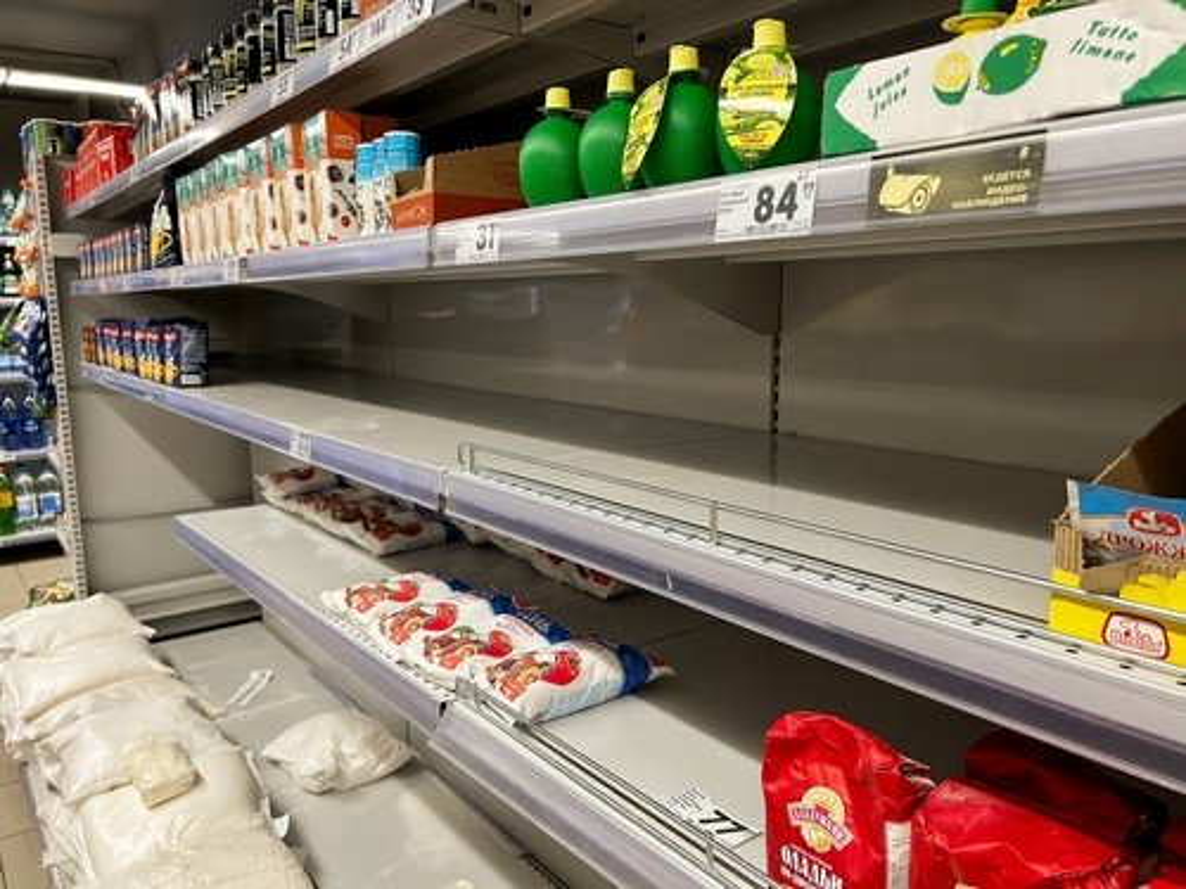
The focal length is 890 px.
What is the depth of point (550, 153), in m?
1.106
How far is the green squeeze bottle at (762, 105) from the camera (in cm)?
80.0
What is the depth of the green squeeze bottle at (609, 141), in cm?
101.3
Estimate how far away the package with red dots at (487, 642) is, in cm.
137.5
